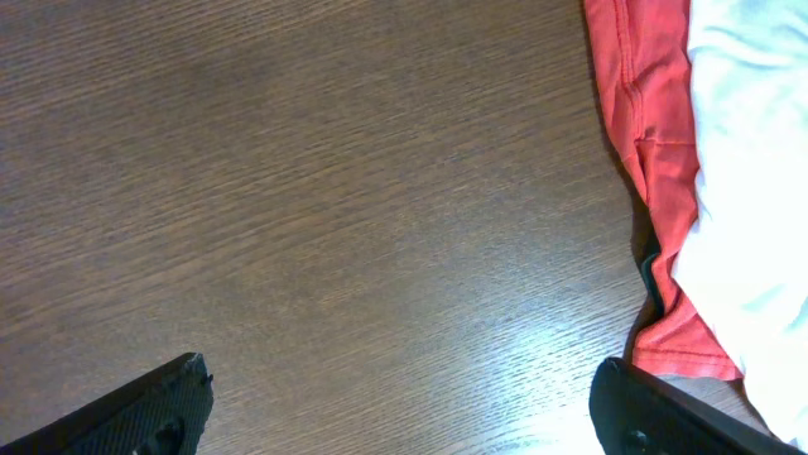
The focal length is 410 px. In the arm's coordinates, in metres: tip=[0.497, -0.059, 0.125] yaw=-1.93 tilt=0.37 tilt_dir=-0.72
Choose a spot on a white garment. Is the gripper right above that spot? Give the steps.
White garment: pixel (741, 263)
Going straight down, the gripper lands at: (368, 270)
Offset right in the picture ~ 0.211 m
Offset up in the picture ~ 0.003 m
Picture right, in the arm's axes = (cos(yaw), sin(yaw)) = (cos(-1.93), sin(-1.93)) = (-0.352, -0.936)
Picture up, in the arm's axes = (-sin(yaw), cos(yaw)) = (0.936, -0.352)
Move = offset right * picture right + offset up * picture up = 0.211 * (-0.352, -0.936) + 0.003 * (0.936, -0.352) = (-0.071, -0.199) m
Goal = tip + move = (0.497, -0.059) + (-0.071, -0.199) = (0.426, -0.258) m
Distance to move = sqrt((-0.071)**2 + (-0.199)**2) = 0.211 m
Lined up (within 0.02 m)? 0.211 >= 0.02, so no
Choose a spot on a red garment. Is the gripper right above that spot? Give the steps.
Red garment: pixel (638, 27)
Going straight down, the gripper lands at: (368, 270)
Offset right in the picture ~ 0.148 m
Offset up in the picture ~ 0.133 m
Picture right, in the arm's axes = (cos(yaw), sin(yaw)) = (cos(-1.93), sin(-1.93)) = (-0.352, -0.936)
Picture up, in the arm's axes = (-sin(yaw), cos(yaw)) = (0.936, -0.352)
Move = offset right * picture right + offset up * picture up = 0.148 * (-0.352, -0.936) + 0.133 * (0.936, -0.352) = (0.072, -0.185) m
Goal = tip + move = (0.497, -0.059) + (0.072, -0.185) = (0.569, -0.244) m
Distance to move = sqrt(0.072**2 + (-0.185)**2) = 0.199 m
Lined up (within 0.02 m)? 0.199 >= 0.02, so no
